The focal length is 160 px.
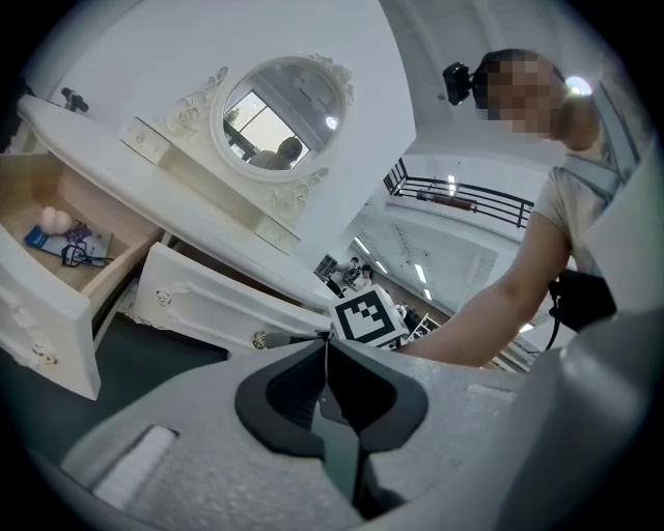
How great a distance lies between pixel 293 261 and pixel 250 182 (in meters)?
0.351

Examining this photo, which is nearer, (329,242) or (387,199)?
(329,242)

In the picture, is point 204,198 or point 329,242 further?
point 329,242

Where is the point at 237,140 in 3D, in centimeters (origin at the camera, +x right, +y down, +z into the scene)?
(-35.6, -47.3, 46.1)

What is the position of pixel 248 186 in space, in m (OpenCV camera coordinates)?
(-0.308, -0.292, 0.524)

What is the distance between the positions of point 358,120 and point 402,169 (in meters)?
3.091

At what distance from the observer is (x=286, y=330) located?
27.8cm

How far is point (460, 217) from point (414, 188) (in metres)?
1.423

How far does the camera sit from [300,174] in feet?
1.996

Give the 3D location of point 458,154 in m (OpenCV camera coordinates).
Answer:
(3.034, -2.572, 2.623)

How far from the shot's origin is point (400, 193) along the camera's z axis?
315.0 cm

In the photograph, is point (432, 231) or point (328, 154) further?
point (432, 231)

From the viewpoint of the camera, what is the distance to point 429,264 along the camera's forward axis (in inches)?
146.60

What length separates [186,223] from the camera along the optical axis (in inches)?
7.32

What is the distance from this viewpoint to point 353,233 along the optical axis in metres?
4.156

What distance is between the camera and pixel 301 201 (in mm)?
666

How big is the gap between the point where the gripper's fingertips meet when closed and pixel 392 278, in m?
5.311

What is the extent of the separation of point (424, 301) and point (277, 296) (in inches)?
206.79

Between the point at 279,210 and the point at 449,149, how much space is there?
14.913 feet

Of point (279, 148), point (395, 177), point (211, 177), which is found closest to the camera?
point (211, 177)

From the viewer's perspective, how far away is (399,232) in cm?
351.2

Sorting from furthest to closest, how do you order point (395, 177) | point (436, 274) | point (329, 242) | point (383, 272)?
point (383, 272) → point (436, 274) → point (395, 177) → point (329, 242)

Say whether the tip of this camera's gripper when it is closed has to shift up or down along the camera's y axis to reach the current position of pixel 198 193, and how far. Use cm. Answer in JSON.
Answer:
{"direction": "up", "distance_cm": 28.7}

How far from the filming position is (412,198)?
2914mm

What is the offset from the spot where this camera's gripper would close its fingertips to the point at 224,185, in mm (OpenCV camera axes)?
(-338, -298, 300)

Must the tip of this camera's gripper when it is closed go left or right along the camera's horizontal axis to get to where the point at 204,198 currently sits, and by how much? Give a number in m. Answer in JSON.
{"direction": "left", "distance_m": 0.430}

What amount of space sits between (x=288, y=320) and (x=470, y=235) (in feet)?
9.078
